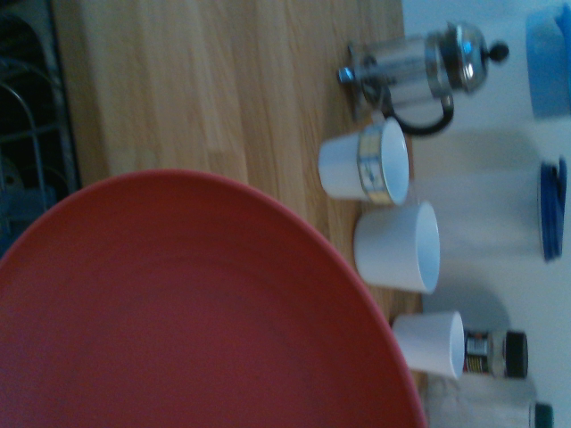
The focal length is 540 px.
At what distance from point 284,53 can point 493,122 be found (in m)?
0.284

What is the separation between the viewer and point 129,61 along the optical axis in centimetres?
35.7

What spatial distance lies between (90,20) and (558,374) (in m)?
0.851

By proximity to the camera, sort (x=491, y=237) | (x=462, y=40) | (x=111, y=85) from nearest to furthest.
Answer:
(x=111, y=85) < (x=462, y=40) < (x=491, y=237)

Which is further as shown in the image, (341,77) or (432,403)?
(432,403)

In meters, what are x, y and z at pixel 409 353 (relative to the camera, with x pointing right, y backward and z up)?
(0.170, -0.751, -0.200)

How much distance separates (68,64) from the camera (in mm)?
317

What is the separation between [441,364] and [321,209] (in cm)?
29.7

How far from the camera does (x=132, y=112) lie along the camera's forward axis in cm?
35.6

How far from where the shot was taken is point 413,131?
0.685m

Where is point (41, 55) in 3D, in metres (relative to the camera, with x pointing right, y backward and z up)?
(-0.137, -0.305, 0.086)

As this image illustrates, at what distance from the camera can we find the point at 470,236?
2.534ft

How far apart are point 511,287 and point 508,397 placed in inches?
6.86

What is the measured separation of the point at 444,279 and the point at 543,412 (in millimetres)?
249

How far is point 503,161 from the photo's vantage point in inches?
34.88

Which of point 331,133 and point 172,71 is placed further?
point 331,133

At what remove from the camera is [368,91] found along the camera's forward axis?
648mm

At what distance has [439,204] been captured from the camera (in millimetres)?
784

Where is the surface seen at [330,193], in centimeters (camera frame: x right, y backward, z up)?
(4.9, -60.4, 1.7)

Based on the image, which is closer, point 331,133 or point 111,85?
point 111,85

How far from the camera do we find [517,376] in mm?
800

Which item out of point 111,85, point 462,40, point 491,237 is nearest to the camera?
point 111,85

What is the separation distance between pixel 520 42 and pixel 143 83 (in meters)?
0.430
